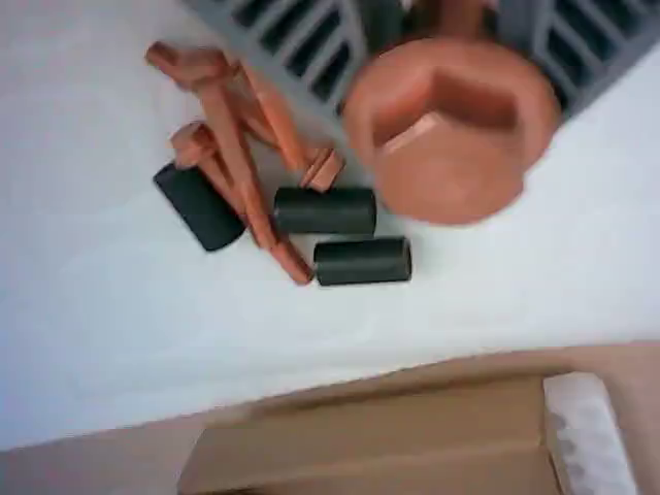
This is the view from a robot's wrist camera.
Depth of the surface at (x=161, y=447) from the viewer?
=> About 26.6 centimetres
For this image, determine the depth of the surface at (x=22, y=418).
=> About 26.7 centimetres
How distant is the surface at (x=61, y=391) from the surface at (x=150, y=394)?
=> About 5.0 centimetres
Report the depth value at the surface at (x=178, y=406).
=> About 26.7 centimetres
